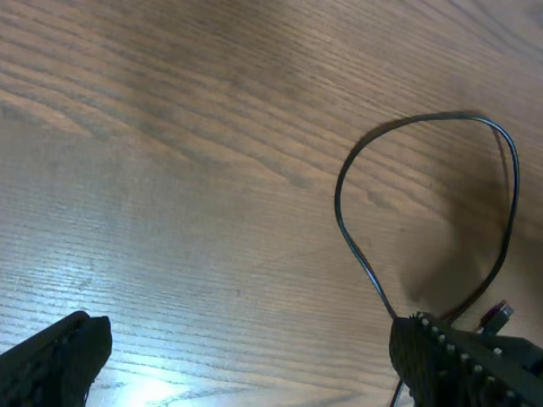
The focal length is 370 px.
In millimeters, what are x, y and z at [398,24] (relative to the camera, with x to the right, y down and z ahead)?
(120, -169, 351)

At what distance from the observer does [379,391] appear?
0.37 metres

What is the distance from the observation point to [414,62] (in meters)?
0.36

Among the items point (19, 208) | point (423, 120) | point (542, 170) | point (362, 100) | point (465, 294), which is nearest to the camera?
point (19, 208)

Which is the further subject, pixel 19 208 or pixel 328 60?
pixel 328 60

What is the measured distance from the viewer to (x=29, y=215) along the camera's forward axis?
25.1 cm

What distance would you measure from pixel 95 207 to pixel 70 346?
8.10 inches

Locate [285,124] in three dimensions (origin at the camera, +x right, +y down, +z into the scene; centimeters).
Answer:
(1.2, -6.7, 31.6)

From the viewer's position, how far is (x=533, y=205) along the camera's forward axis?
1.406 ft

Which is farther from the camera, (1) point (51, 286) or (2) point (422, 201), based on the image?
(2) point (422, 201)

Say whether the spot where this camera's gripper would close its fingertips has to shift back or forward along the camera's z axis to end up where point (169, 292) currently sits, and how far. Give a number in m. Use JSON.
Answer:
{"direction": "forward", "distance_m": 0.195}

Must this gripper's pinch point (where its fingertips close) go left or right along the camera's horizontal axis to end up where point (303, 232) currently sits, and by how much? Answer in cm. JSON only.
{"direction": "right", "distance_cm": 3.4}

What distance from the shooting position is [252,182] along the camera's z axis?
309mm

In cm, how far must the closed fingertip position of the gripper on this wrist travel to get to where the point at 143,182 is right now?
21.1

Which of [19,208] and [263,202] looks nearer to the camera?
[19,208]

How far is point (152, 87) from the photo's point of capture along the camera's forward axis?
27.6 centimetres

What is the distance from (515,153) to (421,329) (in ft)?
1.32

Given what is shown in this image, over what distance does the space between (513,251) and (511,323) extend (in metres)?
0.08

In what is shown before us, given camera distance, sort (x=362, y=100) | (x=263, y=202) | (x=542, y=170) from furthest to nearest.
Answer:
(x=542, y=170), (x=362, y=100), (x=263, y=202)

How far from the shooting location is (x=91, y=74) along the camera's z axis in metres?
0.26

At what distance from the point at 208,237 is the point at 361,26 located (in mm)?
234

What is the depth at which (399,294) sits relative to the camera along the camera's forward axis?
0.37 meters

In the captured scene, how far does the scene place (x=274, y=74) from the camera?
0.31 m

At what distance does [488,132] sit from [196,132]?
0.31 meters

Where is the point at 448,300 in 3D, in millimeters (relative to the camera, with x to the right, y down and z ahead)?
(185, 101, 393)

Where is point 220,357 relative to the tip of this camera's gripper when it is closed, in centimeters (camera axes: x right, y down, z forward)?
(-3.8, 9.7, 21.3)

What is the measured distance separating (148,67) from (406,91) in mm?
238
